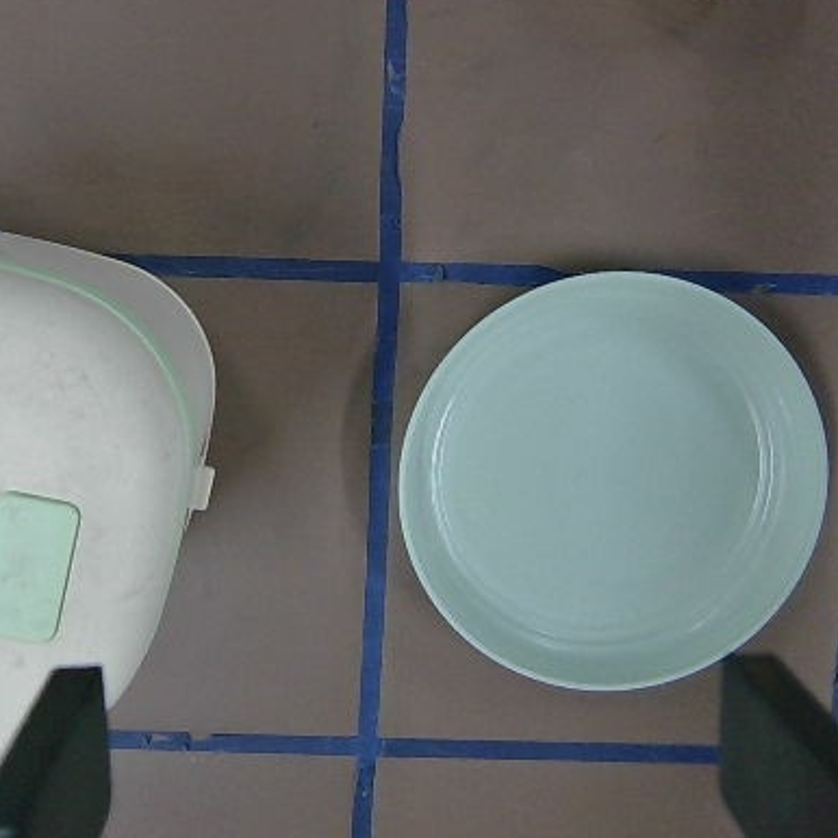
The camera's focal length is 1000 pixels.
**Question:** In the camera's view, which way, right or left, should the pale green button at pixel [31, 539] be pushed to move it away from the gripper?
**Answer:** left

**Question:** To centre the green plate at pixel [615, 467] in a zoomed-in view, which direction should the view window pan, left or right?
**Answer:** right

